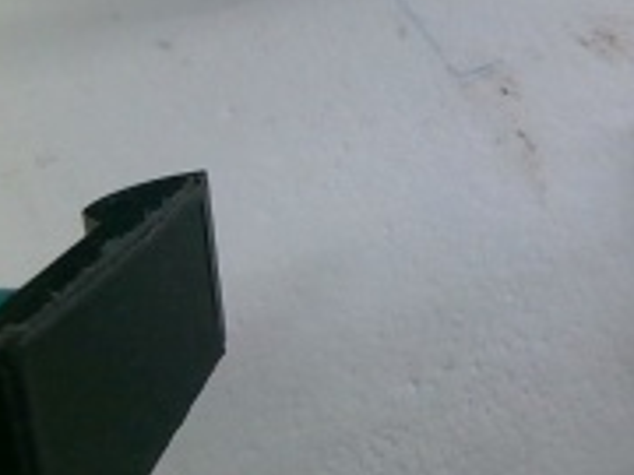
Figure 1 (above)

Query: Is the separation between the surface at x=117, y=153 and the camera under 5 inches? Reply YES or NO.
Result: NO
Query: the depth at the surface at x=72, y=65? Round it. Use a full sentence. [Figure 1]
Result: Along the camera's viewing axis, the surface at x=72, y=65 is 8 inches out.
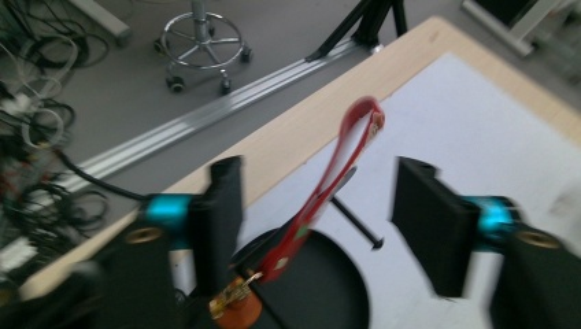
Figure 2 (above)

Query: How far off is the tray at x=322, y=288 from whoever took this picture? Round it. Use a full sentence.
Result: From the lens, the tray at x=322, y=288 is about 13 inches away.
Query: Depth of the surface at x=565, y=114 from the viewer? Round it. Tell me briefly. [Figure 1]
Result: The camera depth at the surface at x=565, y=114 is 7 inches.
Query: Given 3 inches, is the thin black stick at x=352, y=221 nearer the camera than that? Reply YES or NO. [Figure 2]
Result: NO
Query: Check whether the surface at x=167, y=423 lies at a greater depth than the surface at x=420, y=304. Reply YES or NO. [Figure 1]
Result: NO
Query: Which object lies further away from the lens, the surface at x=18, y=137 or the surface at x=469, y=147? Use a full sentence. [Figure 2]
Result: Of the surface at x=18, y=137 and the surface at x=469, y=147, the more distant from the viewpoint is the surface at x=18, y=137.
